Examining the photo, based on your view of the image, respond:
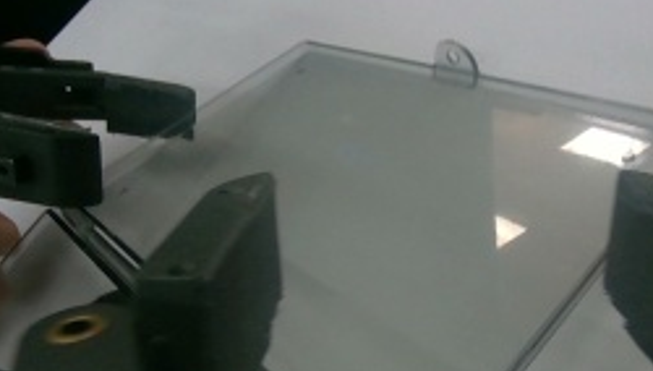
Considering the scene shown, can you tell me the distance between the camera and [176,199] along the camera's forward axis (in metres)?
0.262

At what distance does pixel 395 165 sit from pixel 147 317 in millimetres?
139

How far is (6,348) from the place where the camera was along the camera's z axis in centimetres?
24.3

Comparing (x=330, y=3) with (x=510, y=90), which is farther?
(x=330, y=3)

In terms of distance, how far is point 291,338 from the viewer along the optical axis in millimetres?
183

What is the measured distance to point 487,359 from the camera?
0.469 feet

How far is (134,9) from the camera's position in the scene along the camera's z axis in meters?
0.420

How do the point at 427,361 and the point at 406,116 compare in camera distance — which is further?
the point at 406,116

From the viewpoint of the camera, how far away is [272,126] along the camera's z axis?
25.6 cm

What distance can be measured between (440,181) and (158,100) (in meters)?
0.129

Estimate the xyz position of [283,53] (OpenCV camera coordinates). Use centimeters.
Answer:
(-2.0, -6.4, 28.4)

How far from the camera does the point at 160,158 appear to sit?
291 mm

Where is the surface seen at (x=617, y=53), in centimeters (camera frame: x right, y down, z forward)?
(9.5, -4.3, 17.6)

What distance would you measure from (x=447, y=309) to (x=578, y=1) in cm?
12.4

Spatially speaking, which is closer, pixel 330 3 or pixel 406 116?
pixel 406 116

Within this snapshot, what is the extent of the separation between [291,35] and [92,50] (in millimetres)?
188

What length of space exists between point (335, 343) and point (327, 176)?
2.71 inches

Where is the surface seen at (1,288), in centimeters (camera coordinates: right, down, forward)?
(-14.1, 4.6, 26.6)

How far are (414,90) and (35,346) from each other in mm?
172

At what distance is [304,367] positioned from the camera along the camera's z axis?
173mm

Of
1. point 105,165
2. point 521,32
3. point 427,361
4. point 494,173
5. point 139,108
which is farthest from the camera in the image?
point 105,165

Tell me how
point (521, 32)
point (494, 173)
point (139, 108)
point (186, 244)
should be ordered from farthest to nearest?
point (139, 108) → point (521, 32) → point (494, 173) → point (186, 244)

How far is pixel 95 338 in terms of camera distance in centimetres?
7.2
